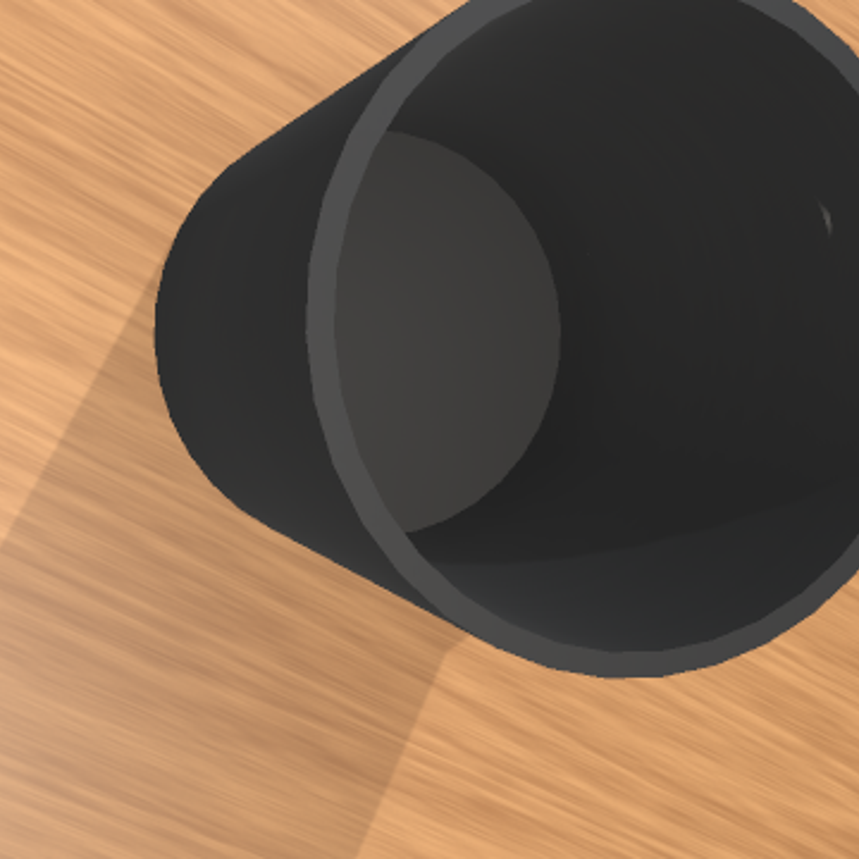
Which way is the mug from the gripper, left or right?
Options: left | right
right
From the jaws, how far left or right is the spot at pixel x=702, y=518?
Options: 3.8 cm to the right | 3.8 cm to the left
3.8 cm to the right
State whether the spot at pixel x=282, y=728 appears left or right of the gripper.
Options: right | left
left
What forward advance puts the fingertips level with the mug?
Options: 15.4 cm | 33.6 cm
15.4 cm
